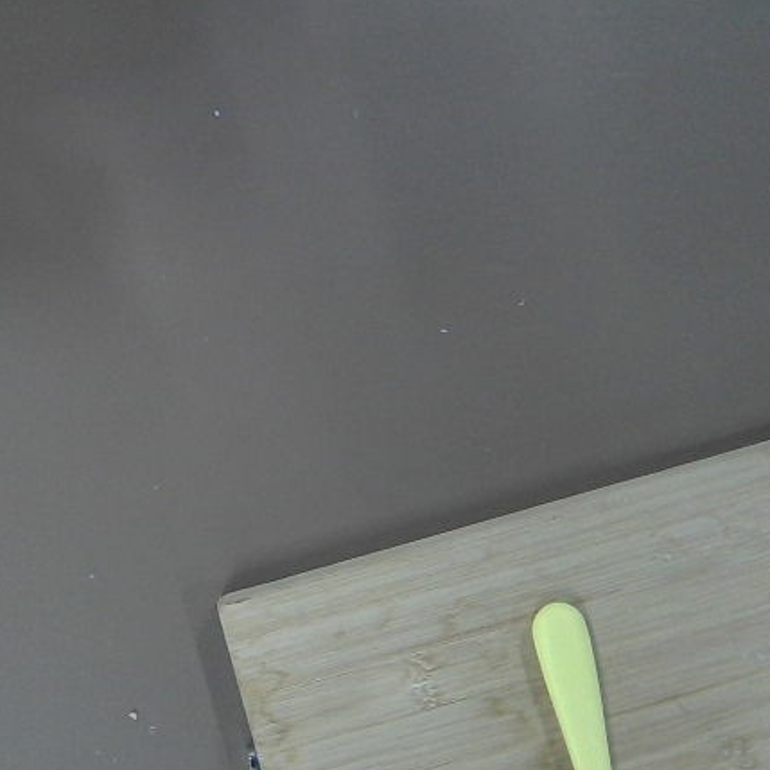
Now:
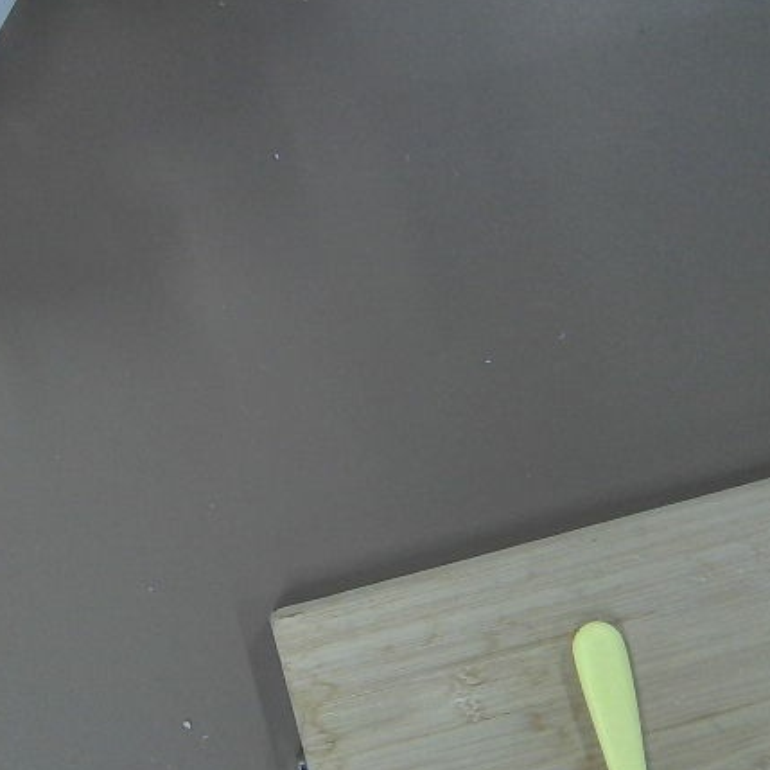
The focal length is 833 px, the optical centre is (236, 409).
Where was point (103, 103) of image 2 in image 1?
[29, 56]
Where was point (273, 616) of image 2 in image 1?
[220, 602]
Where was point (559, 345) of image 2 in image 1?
[520, 311]
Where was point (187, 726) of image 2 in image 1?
[133, 716]
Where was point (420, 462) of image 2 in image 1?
[374, 437]
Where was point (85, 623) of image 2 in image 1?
[23, 614]
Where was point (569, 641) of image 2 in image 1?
[528, 623]
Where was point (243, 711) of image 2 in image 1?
[191, 701]
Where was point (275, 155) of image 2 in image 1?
[216, 110]
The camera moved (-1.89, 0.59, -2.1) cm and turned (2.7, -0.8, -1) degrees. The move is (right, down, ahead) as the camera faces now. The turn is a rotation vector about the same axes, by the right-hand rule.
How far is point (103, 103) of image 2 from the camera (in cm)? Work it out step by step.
Same point in image 1: (29, 56)
Lens distortion: small
Corrected for the turn = (29, 56) rotated by (-2.7, 0.8, 1) degrees = (51, 99)
Parallax in x = 51 − 103 = -52 px
Pixels from centre = 51 − 236 = -185 px
Depth = (focal length × move right − pixels from centre × move ahead) ÷ parallax = (833 × (-1.89) − (-185) × (-2.1)) ÷ (-52) = (-1574.37 − 388.5) ÷ (-52) = -1962.87 ÷ (-52) = 37.7 cm
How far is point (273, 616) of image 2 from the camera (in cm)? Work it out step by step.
Same point in image 1: (220, 602)
Lens distortion: small
Corrected for the turn = (220, 602) rotated by (-2.7, 0.8, 1) degrees = (228, 644)
Parallax in x = 228 − 273 = -45 px
Pixels from centre = 228 − 236 = -8 px
Depth = (focal length × move right − pixels from centre × move ahead) ÷ parallax = (833 × (-1.89) − (-8) × (-2.1)) ÷ (-45) = (-1574.37 − 16.8) ÷ (-45) = -1591.17 ÷ (-45) = 35.4 cm
